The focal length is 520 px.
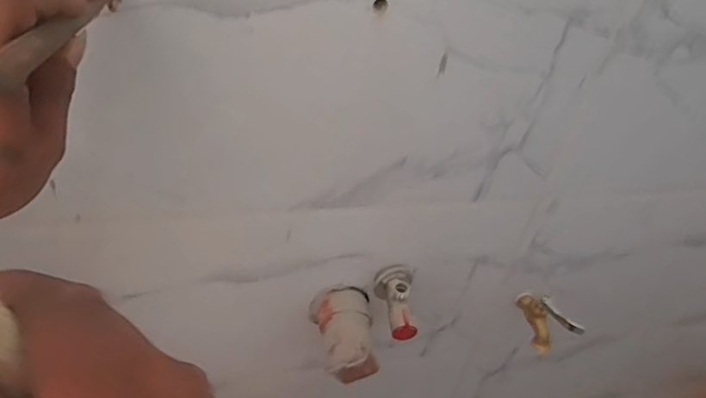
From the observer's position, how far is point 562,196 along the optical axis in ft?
1.927

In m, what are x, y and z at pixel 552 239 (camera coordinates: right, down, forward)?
(0.242, 0.049, 0.636)

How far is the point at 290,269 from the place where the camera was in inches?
22.91

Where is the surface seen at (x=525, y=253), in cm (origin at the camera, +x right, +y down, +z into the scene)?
(21.3, 6.8, 64.7)

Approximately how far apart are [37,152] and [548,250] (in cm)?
56.9

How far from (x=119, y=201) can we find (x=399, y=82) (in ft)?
0.895

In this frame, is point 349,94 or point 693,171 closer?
point 349,94

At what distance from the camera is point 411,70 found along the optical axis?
1.451ft

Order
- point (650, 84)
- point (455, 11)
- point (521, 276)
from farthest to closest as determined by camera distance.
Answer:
point (521, 276), point (650, 84), point (455, 11)

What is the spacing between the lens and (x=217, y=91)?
42.0 cm

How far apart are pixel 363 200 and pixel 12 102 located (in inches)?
13.24

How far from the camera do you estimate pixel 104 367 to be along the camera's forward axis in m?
0.141

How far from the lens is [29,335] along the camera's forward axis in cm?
14.0

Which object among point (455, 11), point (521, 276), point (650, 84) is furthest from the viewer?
point (521, 276)

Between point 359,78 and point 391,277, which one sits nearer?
point 359,78

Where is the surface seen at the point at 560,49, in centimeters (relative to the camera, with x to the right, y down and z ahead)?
(18.2, -13.1, 45.9)

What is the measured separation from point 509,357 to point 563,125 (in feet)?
1.489

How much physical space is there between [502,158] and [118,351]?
0.452m

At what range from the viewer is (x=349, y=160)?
489mm

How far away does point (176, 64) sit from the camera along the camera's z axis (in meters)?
0.401

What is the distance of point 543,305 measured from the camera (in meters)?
0.669

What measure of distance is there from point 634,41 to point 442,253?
29.3 cm

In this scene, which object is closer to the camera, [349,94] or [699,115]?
[349,94]
